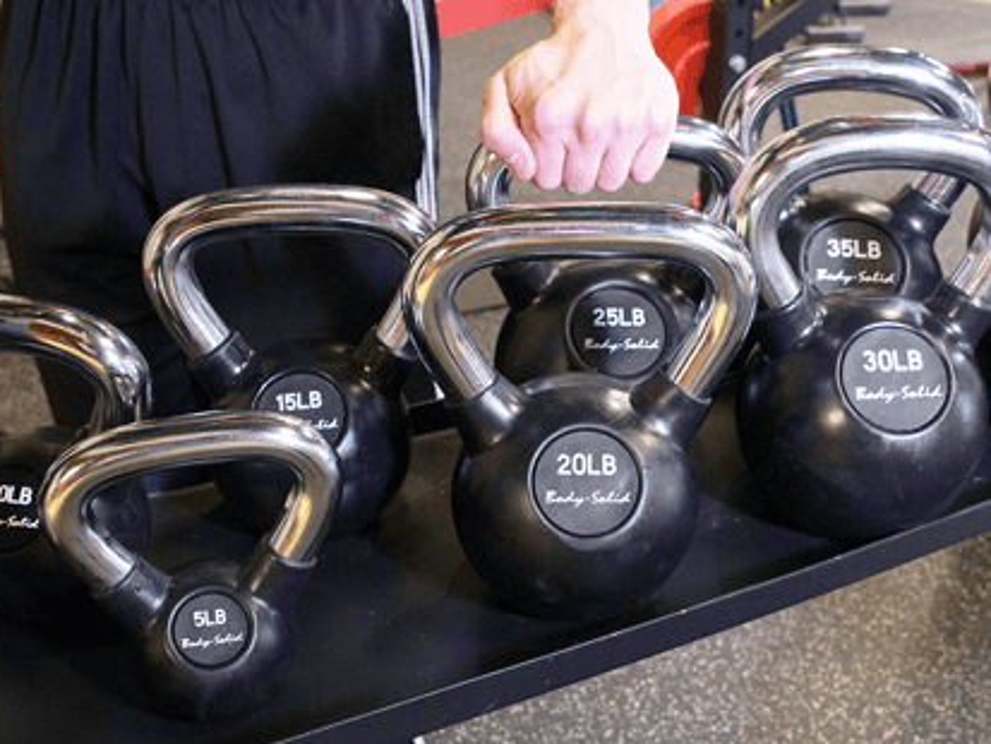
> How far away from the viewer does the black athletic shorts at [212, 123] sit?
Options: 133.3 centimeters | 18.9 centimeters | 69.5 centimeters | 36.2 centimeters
133.3 centimeters
